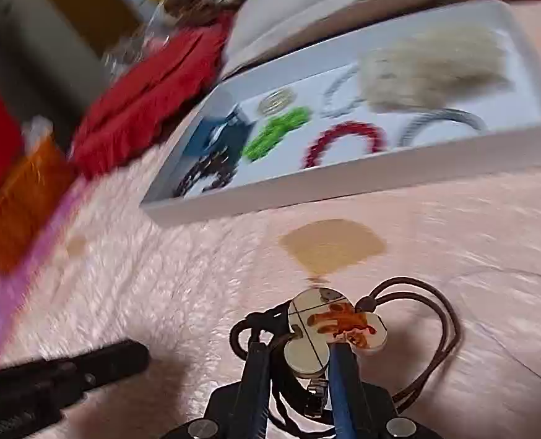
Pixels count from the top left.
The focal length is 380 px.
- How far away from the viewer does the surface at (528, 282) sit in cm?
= 14.2
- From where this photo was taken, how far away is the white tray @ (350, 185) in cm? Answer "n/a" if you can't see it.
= 23.3
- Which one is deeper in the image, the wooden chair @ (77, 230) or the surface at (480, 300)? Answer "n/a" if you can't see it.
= n/a
